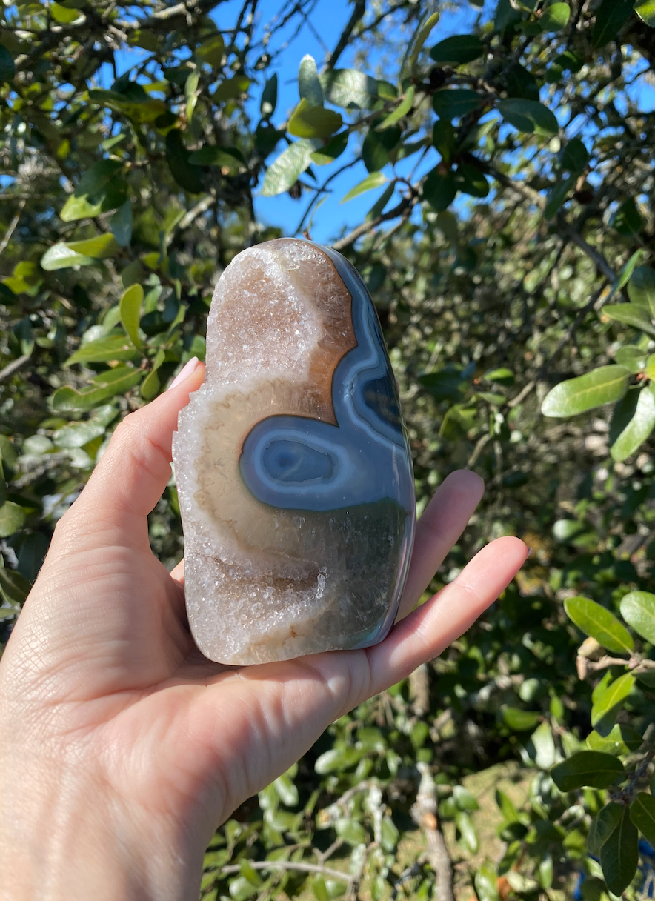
camera-to-sunlit leaf at pixel (620, 854) distance = 40.4 centimeters
depth reading for the green leaf at pixel (587, 392) = 44.4 centimeters
the spot at pixel (278, 410) camera range = 39.8 centimeters
the spot at pixel (276, 180) observed depth = 48.6 centimeters
the sunlit leaf at pixel (620, 854) / the green leaf at pixel (587, 392) distance = 24.3 centimeters
